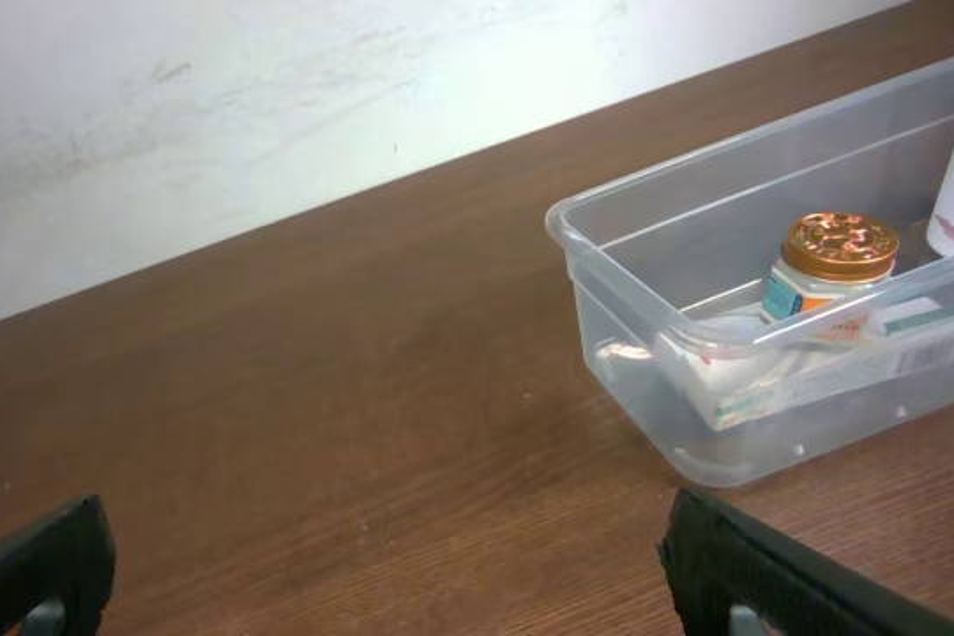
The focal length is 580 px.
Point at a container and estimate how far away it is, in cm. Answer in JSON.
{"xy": [748, 398], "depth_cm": 21.5}
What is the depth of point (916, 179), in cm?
34.0
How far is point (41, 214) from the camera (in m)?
0.557
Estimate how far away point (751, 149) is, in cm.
30.2
